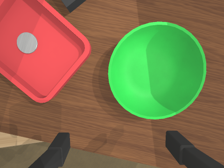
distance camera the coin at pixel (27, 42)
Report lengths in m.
0.156

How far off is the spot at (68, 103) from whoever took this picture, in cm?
17.4

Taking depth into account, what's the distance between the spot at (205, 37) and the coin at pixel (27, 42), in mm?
222

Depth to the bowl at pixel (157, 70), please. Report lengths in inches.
6.7

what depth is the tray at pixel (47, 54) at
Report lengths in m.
0.161

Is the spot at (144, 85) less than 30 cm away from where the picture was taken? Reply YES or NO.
YES.

